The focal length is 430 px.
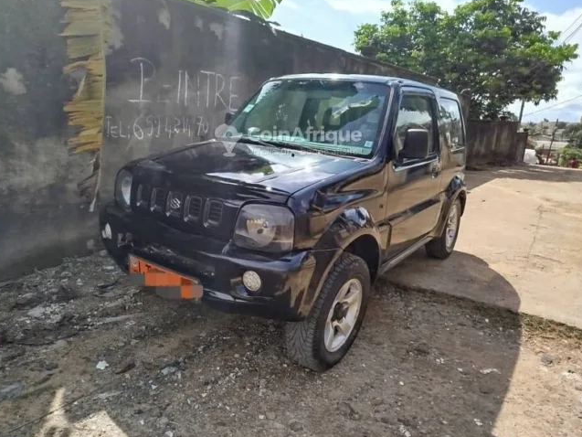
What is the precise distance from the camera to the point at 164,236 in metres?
2.51

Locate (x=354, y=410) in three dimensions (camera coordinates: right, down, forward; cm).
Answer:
(35, 108, 242)

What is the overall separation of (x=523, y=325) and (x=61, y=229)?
417cm

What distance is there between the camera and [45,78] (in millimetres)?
3566

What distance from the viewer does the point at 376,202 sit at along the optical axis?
2.97 metres

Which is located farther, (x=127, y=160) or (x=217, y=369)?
(x=127, y=160)

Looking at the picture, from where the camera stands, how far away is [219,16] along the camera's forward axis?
507cm

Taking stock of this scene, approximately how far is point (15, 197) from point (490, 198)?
8883mm

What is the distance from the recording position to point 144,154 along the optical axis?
15.1 ft

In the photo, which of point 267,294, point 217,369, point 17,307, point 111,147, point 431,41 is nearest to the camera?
point 267,294

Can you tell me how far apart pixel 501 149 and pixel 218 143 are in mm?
18831

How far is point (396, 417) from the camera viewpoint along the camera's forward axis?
241 centimetres

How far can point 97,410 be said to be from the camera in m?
2.25

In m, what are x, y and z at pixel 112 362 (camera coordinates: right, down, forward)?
(-1.11, 0.90, 2.67)

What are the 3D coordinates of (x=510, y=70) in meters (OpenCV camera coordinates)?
(8.16, -5.50, 16.06)

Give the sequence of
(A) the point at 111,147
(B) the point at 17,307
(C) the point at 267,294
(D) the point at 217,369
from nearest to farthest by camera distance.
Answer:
(C) the point at 267,294 < (D) the point at 217,369 < (B) the point at 17,307 < (A) the point at 111,147

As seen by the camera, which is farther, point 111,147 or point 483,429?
point 111,147

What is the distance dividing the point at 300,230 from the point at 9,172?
2.68m

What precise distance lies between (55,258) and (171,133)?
1771 mm

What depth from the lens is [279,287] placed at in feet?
7.14

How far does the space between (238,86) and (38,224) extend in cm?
299

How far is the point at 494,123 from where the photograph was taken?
1793 cm

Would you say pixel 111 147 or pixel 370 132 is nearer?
pixel 370 132
